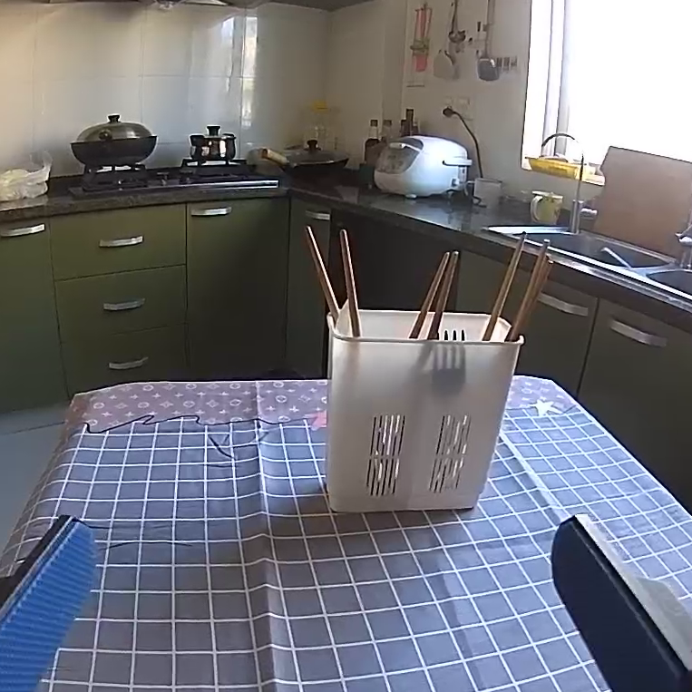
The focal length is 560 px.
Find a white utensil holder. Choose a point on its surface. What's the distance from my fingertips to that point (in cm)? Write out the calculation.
Where the fingertips would meet: pixel (320, 514), depth ≈ 13.1 cm
White utensil holder: pixel (414, 410), depth ≈ 40.6 cm
Forward = object depth - fingertip depth = 40.6 - 13.1 = 27.5 cm
Right of the fingertips ≈ 6.8 cm
Down from the fingertips ≈ -0.4 cm
Total distance = sqrt(forward^2 + right^2 + down^2) = sqrt(27.5^2 + 6.8^2 + (-0.4)^2) = 28.3 cm
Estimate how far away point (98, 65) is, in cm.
185.8
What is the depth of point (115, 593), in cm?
34.8
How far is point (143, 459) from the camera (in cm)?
50.3
